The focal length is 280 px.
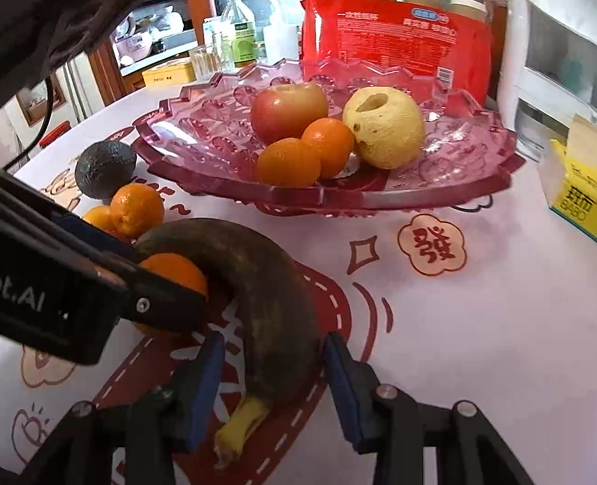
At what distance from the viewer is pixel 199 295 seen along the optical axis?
108 millimetres

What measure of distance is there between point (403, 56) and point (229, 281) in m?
0.372

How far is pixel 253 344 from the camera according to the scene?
0.346 feet

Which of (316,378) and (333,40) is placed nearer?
(316,378)

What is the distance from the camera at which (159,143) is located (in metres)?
0.150

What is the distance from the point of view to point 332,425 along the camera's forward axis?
0.102m

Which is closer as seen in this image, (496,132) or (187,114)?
(496,132)

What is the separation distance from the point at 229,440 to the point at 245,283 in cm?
6.8

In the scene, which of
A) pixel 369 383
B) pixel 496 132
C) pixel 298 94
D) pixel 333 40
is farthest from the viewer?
pixel 333 40

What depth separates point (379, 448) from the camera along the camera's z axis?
59 millimetres

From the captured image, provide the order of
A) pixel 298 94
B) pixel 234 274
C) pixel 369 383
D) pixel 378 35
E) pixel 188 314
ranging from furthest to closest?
pixel 378 35
pixel 298 94
pixel 234 274
pixel 188 314
pixel 369 383

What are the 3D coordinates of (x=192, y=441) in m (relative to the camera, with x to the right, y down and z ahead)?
(-0.028, 0.054, 0.058)

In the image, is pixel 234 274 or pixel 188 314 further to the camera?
pixel 234 274

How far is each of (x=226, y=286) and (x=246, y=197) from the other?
0.236 ft

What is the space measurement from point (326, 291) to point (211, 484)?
0.376 feet

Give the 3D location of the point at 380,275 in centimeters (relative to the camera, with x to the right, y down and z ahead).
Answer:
(4.7, 1.8, 15.5)

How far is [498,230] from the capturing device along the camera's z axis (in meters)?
0.178

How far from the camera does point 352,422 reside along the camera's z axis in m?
0.068

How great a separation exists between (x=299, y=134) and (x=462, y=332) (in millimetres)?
182

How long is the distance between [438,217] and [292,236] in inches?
4.29

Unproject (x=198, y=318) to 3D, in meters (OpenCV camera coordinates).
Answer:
(-0.042, 0.032, 0.109)

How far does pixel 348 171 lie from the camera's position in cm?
21.8

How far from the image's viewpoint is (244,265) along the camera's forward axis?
12.6 cm
